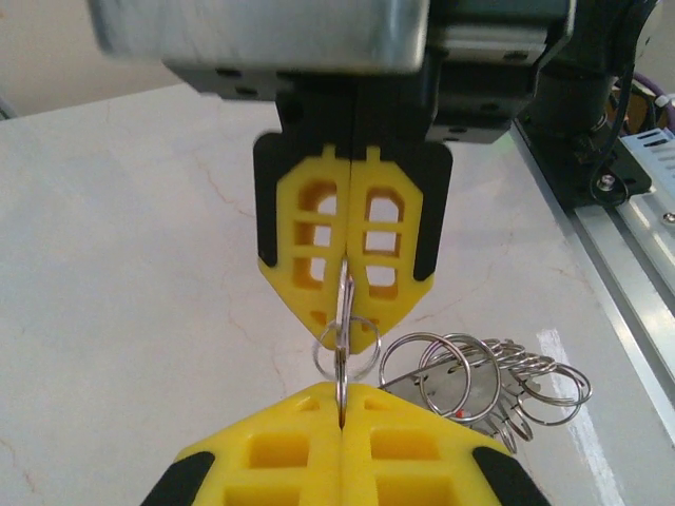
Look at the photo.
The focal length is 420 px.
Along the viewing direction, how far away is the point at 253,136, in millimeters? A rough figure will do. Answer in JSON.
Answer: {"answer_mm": 481}
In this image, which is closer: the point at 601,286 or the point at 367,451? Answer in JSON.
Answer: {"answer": "point at 367,451"}
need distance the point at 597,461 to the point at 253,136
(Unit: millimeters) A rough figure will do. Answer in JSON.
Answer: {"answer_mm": 430}
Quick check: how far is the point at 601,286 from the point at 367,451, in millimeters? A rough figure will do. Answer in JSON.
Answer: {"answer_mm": 291}
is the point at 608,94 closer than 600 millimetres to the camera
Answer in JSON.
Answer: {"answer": true}
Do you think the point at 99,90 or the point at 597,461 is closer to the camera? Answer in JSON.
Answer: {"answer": "point at 597,461"}
